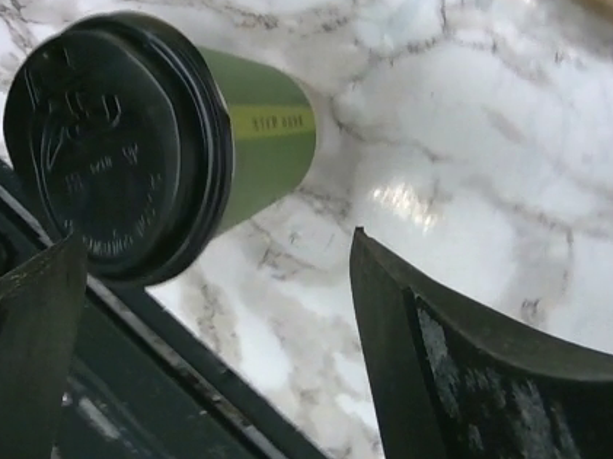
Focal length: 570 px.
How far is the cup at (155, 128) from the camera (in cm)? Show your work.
Actual span ≈ 8.2 cm
Edge pixels: (78, 23), (229, 228)
Span in pixels = sqrt((229 - 78)^2 + (228 - 23)^2) = 255 px
Distance from the camera = focal length * actual span / span in pixels = 570 * 8.2 / 255 = 18.3 cm
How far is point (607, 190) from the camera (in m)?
0.21
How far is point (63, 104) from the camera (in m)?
0.19
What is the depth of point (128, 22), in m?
0.18
